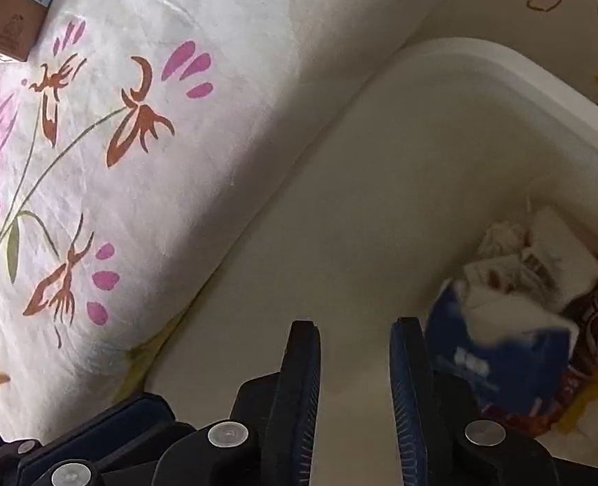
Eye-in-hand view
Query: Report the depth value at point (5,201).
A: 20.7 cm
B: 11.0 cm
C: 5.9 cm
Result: A
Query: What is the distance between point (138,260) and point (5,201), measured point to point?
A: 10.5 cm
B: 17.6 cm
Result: A
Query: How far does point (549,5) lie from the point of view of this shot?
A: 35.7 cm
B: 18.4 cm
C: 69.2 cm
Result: B
